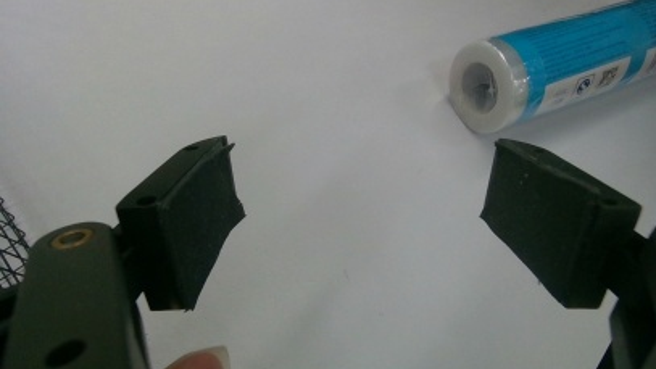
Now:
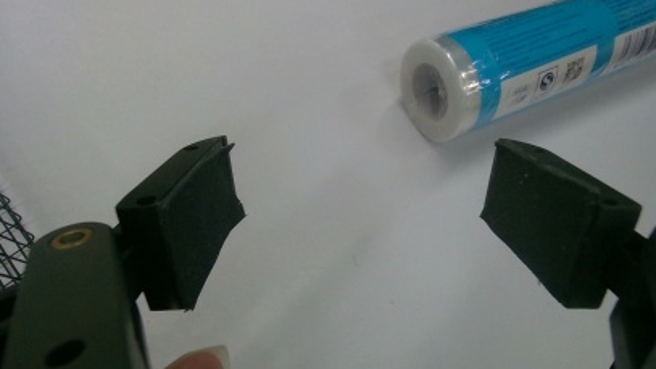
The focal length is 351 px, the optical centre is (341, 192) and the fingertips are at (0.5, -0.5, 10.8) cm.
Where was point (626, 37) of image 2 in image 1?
out of view
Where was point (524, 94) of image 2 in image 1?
[562, 96]
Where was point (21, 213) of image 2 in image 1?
[15, 213]
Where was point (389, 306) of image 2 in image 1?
[388, 309]
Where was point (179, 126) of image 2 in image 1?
[185, 126]
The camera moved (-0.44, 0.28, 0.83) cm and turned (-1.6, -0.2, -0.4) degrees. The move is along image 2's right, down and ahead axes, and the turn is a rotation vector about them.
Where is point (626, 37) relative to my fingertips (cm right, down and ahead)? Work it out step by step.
Match in image 1: out of view, so can't triangulate
Depth by eye ~ 21.0 cm
Right of the camera ~ 17.2 cm
Down from the camera ~ -9.3 cm
Offset = (right, down, depth) - fingertips = (17.2, -9.3, 21.0) - (0.5, -0.5, 10.8) = (16.7, -8.8, 10.2) cm
Between the fingers? no
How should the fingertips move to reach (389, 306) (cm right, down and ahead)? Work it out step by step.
Match in image 1: (388, 309)
Lens distortion: small
Corrected for the turn = (388, 309) rotated by (1.6, 0.2, 0.4) degrees = (388, 299)
Parallax in y = 299 - 306 = -7 px, too small to triangulate
Depth by eye ~ 17.4 cm
Right of the camera = (x - centre x) * depth / focal length = (389 - 341) * 17.4 / 351 = 2.4 cm
Down from the camera = (y - centre y) * depth / focal length = (306 - 192) * 17.4 / 351 = 5.7 cm
Offset = (right, down, depth) - fingertips = (2.4, 5.7, 17.4) - (0.5, -0.5, 10.8) = (1.9, 6.2, 6.6) cm
Between the fingers? no
